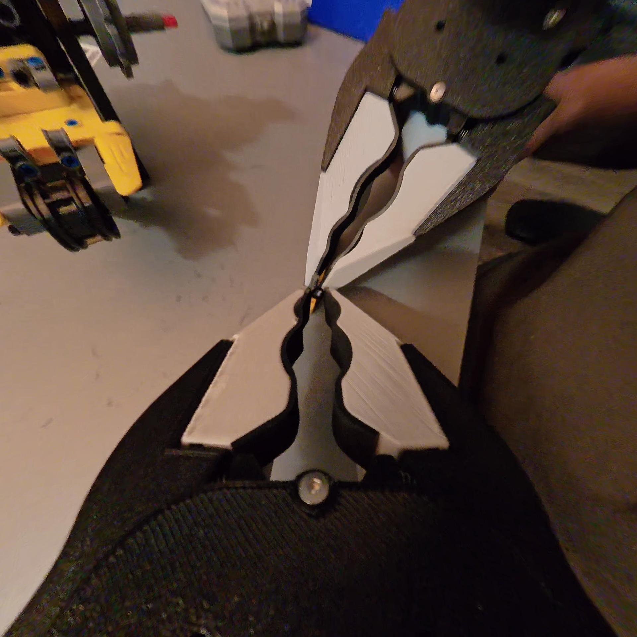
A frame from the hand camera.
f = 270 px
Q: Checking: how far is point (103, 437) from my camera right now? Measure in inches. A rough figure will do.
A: ~6 inches.
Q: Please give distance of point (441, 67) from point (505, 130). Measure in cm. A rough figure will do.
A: ~4 centimetres.
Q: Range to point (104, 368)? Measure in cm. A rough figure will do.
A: ~15 centimetres.
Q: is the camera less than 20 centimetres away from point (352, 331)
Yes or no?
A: Yes.
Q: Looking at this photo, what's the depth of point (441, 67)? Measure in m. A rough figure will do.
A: ~0.12 metres.
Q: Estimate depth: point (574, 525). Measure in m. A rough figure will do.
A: ~0.12 metres.
